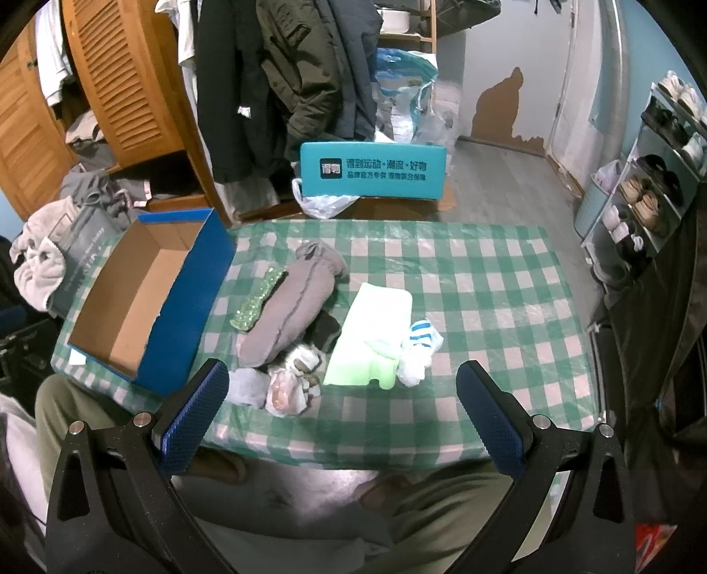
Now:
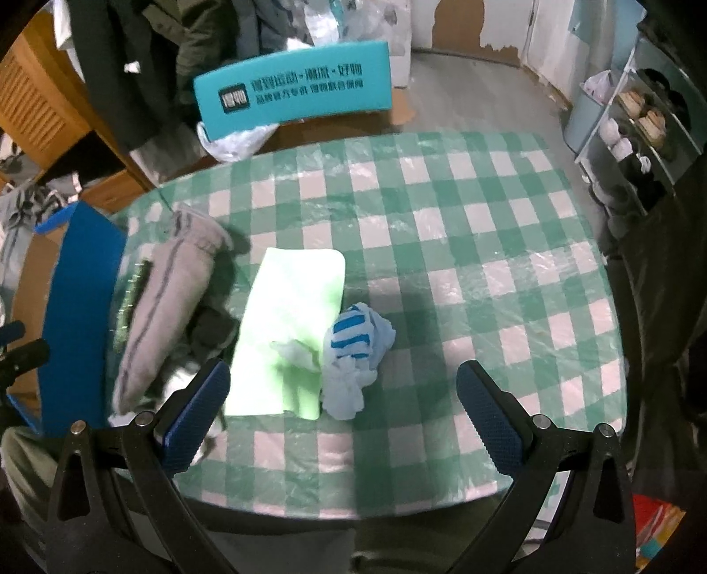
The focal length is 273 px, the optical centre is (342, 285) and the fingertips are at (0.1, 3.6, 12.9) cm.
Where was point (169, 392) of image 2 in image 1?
[291, 360]
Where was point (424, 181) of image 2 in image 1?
[463, 255]
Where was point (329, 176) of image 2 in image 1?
[405, 244]
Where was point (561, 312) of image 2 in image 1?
[544, 341]
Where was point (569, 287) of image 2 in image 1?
[551, 327]
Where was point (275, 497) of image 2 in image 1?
[357, 441]
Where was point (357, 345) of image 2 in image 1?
[425, 339]
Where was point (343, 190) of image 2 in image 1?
[413, 255]
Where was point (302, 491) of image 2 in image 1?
[378, 436]
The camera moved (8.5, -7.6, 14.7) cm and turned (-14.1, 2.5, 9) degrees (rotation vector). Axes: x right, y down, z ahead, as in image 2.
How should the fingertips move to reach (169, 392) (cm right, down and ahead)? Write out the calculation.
In image 1: (291, 360)
Lens distortion: too large to triangulate
Depth: about 19.8 cm
Right of the camera: about -15.7 cm
Down from the camera: about 9.7 cm
Offset = (right, down, depth) - fingertips = (-15.7, 9.7, 19.8) - (0.1, 3.6, 12.9) = (-15.8, 6.1, 6.9) cm
Between the fingers? no
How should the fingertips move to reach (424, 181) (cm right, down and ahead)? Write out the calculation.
In image 1: (463, 255)
Lens distortion: too large to triangulate
Depth: about 28.4 cm
Right of the camera: about 9.4 cm
Down from the camera: about -11.9 cm
Offset = (right, down, depth) - fingertips = (9.4, -11.9, 28.4) - (0.1, 3.6, 12.9) = (9.3, -15.5, 15.5) cm
Between the fingers? no
